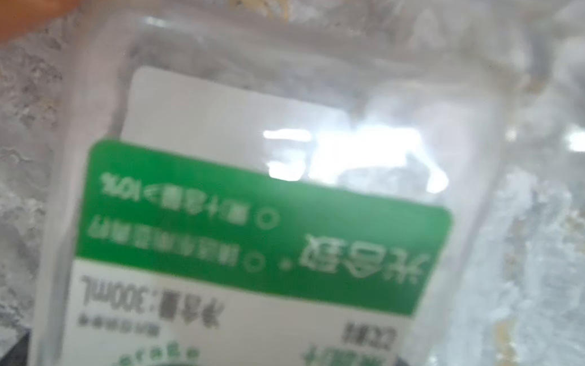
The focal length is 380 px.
Q: Going by depth from the camera, is the spot at pixel (x=549, y=331) the nearer one relative to the spot at pixel (x=8, y=159)? True or false?
A: False
Q: Going by depth from the camera, is the spot at pixel (x=580, y=92) the nearer one relative to the spot at pixel (x=583, y=363)? True or false?
A: True
Q: Going by depth from the camera, is the spot at pixel (x=525, y=149) the nearer one relative to the spot at pixel (x=34, y=218)? True or false?
A: False
Q: How far away does the spot at pixel (x=494, y=320) sit from the point where this was shot in meters?
A: 0.130 meters
Q: What is the true 3D distance from the spot at pixel (x=34, y=218) to the spot at pixel (x=583, y=363) in meters?
A: 0.161 meters
